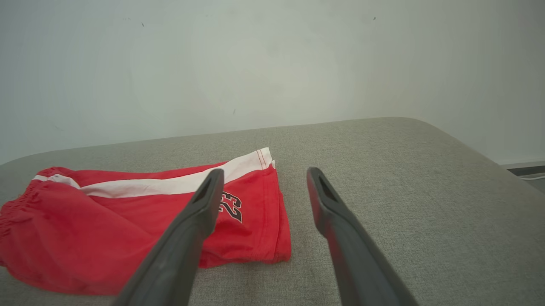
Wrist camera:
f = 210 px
Input: how far away is point (291,25) from the camera in this shot
[a] 0.333 metres
[b] 1.003 metres
[c] 0.481 metres
[d] 0.695 metres
Output: c
Input: Is point (170,48) set back farther from the camera than point (129,221)?
[a] No
[b] Yes
Output: b
Input: distance from camera to point (91,293)?
[a] 0.109 metres
[b] 0.166 metres
Output: b
Input: Which of these two is further from the camera: point (77,92), point (290,264)?
[a] point (77,92)
[b] point (290,264)
Output: a
Input: Estimate the true distance between point (77,92) and point (129,221).
[a] 1.260 metres
[b] 0.579 metres
Output: b
Input: Give me the range from the camera to point (161,113).
[a] 1.072 metres
[b] 0.576 metres
Output: b
